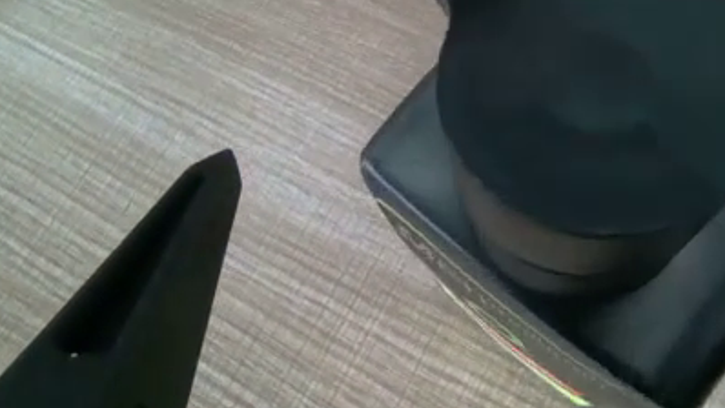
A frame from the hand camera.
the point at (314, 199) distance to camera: 22.4 cm
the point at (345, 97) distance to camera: 23.4 cm
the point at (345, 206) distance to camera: 22.0 cm
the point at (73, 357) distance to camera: 7.7 cm
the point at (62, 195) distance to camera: 24.6 cm
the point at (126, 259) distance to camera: 9.1 cm
